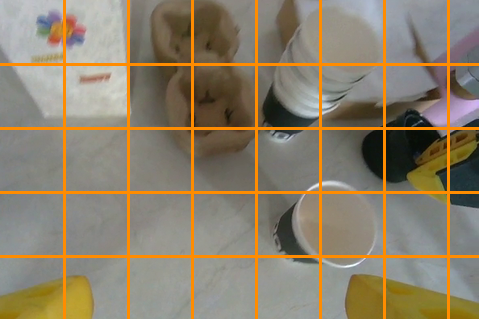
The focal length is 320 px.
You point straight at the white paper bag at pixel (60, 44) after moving 14.7 centimeters to the left and 5.2 centimeters up.
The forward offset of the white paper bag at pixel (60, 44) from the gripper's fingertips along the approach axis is 25.2 centimeters.
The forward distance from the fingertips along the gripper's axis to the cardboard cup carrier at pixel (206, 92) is 34.4 centimeters.
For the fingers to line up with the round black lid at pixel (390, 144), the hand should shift 17.8 centimeters to the right.
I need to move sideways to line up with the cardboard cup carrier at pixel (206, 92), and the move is 1.3 centimeters to the left.
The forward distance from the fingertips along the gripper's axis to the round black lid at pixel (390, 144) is 23.3 centimeters.
